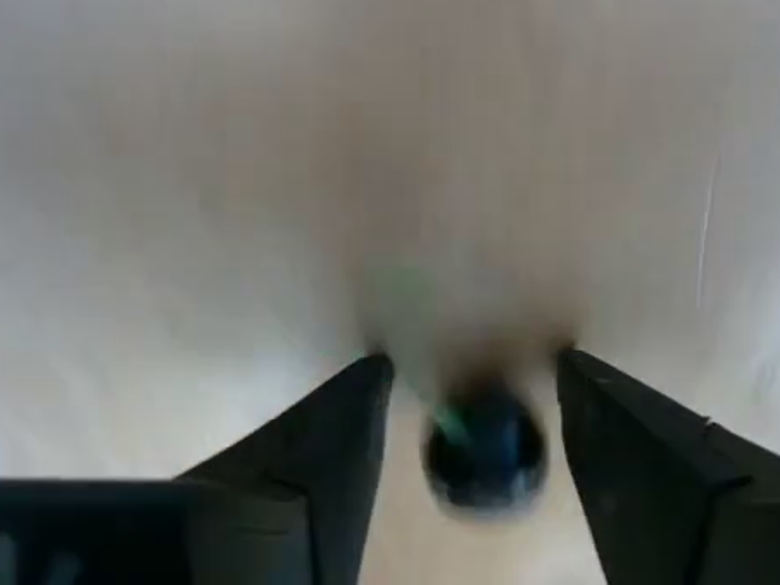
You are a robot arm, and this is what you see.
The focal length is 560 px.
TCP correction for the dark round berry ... 0.3 cm right, then 1.9 cm down
